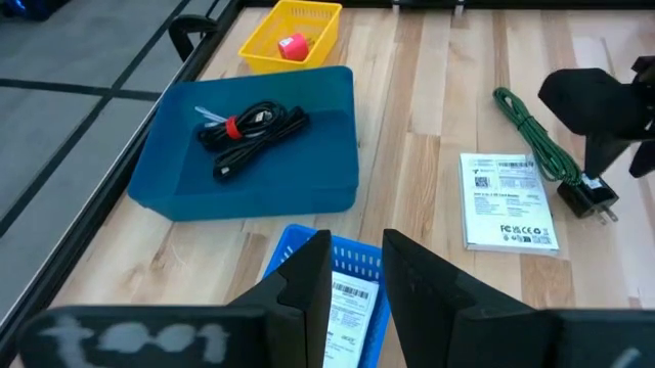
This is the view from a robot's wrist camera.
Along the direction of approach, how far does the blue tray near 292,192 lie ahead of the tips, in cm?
22.9 centimetres
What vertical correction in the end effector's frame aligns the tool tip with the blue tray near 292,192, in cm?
down: 6.9 centimetres
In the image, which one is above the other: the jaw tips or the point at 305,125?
the point at 305,125
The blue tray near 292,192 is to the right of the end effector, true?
nope
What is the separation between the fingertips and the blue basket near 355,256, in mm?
207 millimetres
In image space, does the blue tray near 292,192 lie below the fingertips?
nope
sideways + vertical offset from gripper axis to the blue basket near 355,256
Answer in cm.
right: 1.3 centimetres / down: 11.1 centimetres
